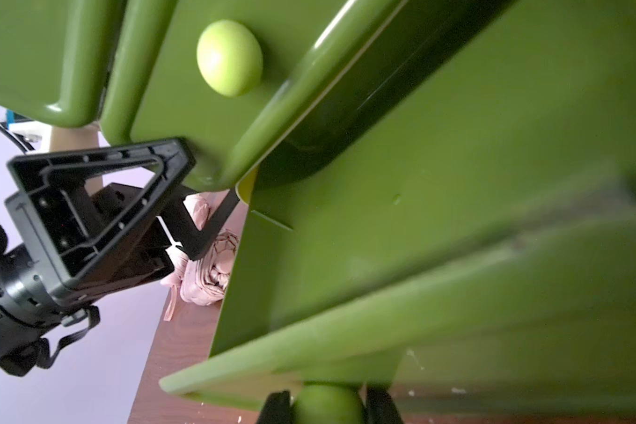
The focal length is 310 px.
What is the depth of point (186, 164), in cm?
15.8
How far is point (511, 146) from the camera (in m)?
0.107
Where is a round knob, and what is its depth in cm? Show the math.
Position in the image: (230, 56)
Edge pixels: (200, 72), (258, 43)
Size in pixels = sqrt((258 - 200)^2 + (72 - 43)^2) = 65 px
Physical size ≈ 2.3 cm
Distance = focal length * physical size / size in pixels = 310 * 2.3 / 65 = 11.0 cm
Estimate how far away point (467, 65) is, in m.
0.132
